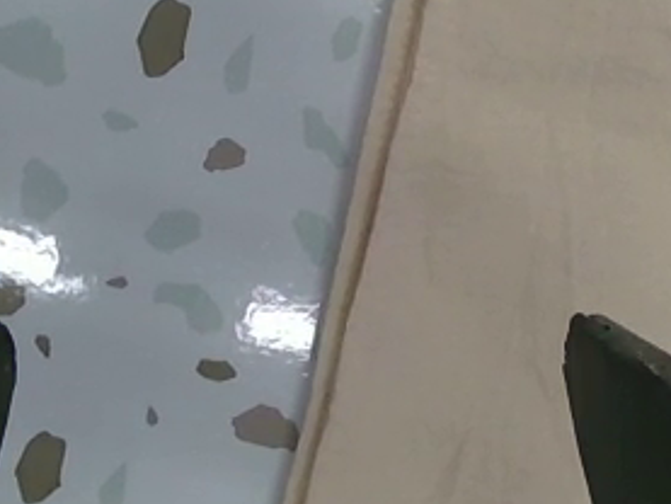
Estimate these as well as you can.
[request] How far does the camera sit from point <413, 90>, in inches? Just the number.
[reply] 9.7
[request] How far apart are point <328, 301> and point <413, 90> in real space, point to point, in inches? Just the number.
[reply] 2.4
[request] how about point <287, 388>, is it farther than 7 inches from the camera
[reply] yep
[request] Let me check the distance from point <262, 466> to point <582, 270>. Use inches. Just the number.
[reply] 4.1
